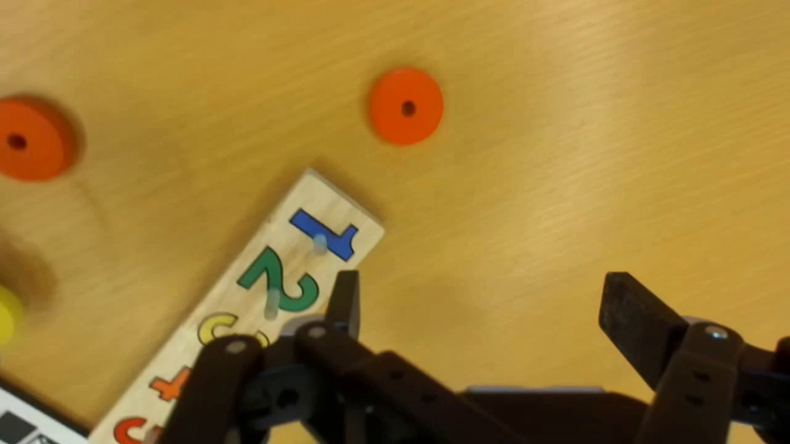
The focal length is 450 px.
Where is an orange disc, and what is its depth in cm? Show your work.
Location: (407, 103)
Edges: (406, 68), (406, 144)
Size in pixels = 144 - 68 = 76 px
Physical size ≈ 3.6 cm
Distance = focal length × physical size / size in pixels = 450 × 3.6 / 76 = 21.3 cm
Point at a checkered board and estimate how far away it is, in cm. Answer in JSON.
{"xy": [34, 424], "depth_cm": 26.4}
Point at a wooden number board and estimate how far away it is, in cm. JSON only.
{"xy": [286, 269], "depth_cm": 24.6}
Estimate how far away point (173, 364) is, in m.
0.26
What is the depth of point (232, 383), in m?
0.09
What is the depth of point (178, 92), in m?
0.21
